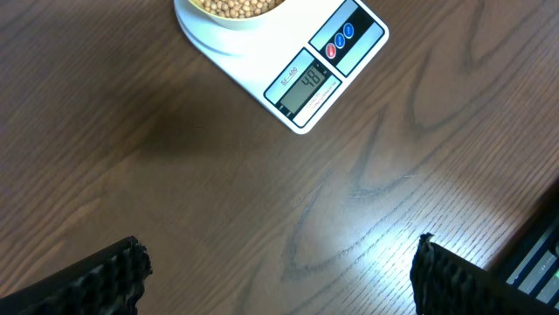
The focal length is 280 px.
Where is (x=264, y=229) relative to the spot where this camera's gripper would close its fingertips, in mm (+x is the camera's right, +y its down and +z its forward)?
(-18, 44, 214)

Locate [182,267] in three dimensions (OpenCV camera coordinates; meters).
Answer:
(-0.108, 0.119, 0.308)

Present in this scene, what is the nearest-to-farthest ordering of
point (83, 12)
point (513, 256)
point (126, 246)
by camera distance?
point (126, 246)
point (513, 256)
point (83, 12)

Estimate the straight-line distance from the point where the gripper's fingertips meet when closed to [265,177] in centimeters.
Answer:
21.8

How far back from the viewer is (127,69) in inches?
12.54

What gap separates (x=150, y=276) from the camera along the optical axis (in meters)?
0.308

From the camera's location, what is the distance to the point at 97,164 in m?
0.314

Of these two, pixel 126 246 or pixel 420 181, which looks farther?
pixel 420 181

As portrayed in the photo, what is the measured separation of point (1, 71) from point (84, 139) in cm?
12.4

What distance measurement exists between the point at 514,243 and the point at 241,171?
0.309 meters

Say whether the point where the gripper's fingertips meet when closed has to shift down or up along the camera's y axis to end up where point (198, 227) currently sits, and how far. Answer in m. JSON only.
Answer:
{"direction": "down", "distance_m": 0.042}

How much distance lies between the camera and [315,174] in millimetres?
312

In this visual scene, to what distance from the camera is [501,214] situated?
310mm

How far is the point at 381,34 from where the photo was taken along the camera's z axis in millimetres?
303

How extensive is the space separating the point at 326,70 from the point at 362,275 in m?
0.223

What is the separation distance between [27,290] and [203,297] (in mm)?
277

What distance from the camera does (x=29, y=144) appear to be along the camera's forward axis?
0.315m

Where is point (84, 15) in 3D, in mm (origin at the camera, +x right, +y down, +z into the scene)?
(-226, -163, 322)

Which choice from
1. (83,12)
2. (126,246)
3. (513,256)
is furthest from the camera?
(83,12)

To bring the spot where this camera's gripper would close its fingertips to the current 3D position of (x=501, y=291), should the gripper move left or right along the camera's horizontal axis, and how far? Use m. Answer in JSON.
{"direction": "right", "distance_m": 0.051}

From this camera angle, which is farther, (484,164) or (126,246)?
(484,164)

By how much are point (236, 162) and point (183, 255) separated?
11.7 centimetres

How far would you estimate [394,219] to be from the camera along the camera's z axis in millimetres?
310

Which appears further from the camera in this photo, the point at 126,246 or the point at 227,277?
the point at 227,277

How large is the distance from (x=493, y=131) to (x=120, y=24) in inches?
17.22

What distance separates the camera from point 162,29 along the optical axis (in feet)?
1.051

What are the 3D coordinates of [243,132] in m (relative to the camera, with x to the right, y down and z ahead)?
(-0.042, -0.028, 0.315)
